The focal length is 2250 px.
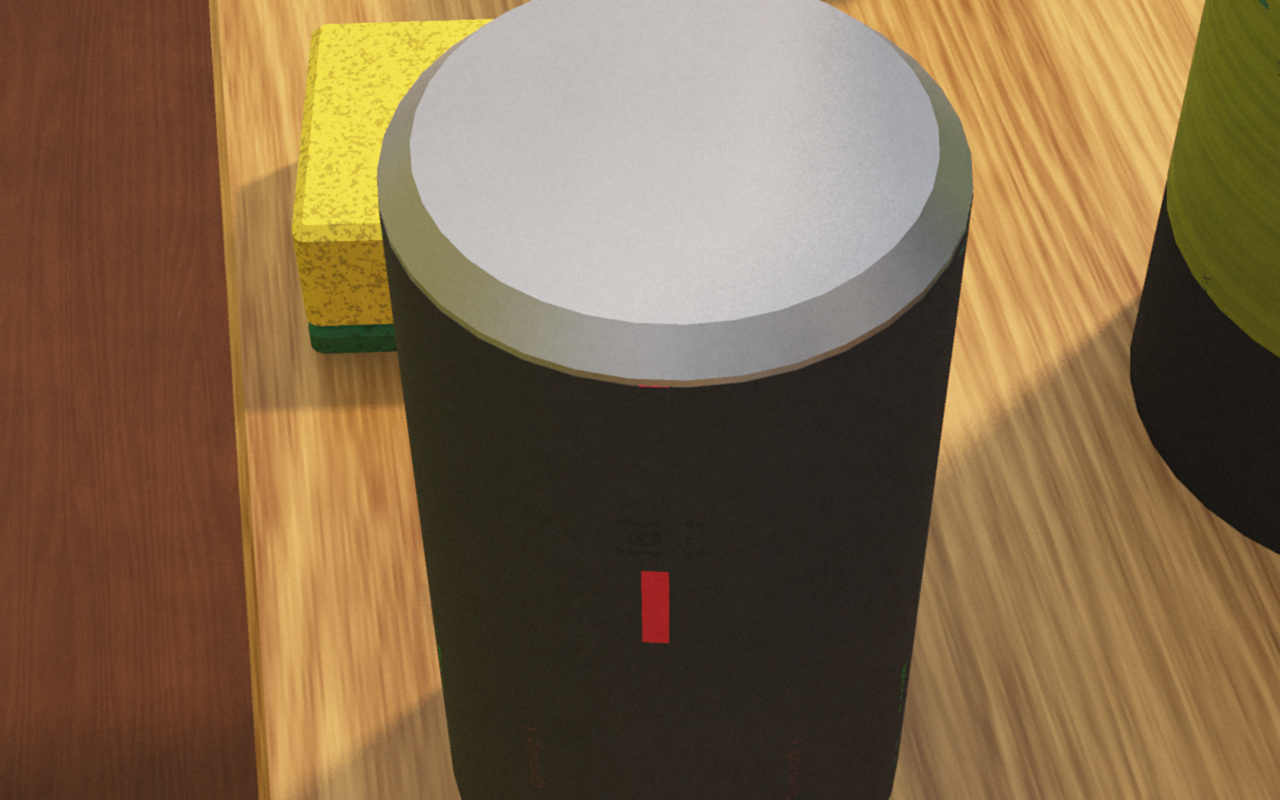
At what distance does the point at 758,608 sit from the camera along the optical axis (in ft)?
0.847

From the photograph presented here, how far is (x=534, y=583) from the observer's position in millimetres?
260

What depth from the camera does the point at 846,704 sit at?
0.284 m

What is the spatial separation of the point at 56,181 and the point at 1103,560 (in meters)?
1.313

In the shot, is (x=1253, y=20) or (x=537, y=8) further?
(x=1253, y=20)

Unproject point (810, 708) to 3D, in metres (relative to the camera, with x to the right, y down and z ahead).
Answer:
(0.021, 0.038, 0.279)

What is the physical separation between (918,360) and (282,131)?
218mm

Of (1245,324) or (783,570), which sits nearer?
(783,570)

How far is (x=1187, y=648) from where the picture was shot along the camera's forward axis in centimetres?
34.9

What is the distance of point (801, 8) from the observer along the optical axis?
26.1 centimetres

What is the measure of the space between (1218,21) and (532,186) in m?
0.130

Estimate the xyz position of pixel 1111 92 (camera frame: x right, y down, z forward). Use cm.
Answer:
(9.2, -6.0, 43.7)

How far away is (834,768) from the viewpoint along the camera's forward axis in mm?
294

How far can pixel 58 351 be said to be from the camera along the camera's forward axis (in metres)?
1.459

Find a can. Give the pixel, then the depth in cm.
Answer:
(675, 390), 22.9 cm

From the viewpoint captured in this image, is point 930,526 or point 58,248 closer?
point 930,526

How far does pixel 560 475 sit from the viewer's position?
0.796 feet

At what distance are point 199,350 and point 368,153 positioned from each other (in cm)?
110.2
